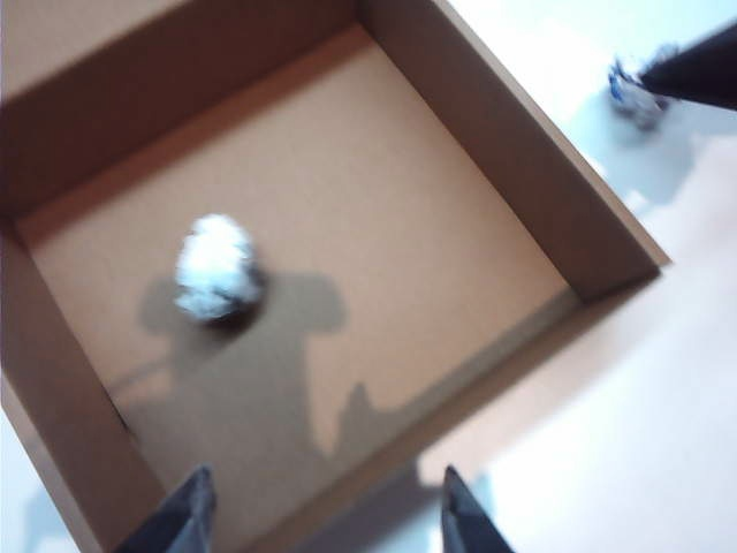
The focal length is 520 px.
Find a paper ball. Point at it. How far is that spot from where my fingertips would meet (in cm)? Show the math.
Where the fingertips would meet: pixel (327, 487), depth ≈ 9.5 cm
Paper ball: pixel (215, 267), depth ≈ 21.4 cm
Forward = object depth - fingertip depth = 21.4 - 9.5 = 11.9 cm
Right of the fingertips ≈ -5.7 cm
Down from the fingertips ≈ -4.2 cm
Distance = √(forward² + right² + down²) = √(11.9² + (-5.7)² + (-4.2)²) = 13.8 cm
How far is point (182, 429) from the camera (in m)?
0.222
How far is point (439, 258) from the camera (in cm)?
24.1
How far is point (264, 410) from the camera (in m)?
0.224
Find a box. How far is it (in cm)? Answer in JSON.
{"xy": [431, 227], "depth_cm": 24.5}
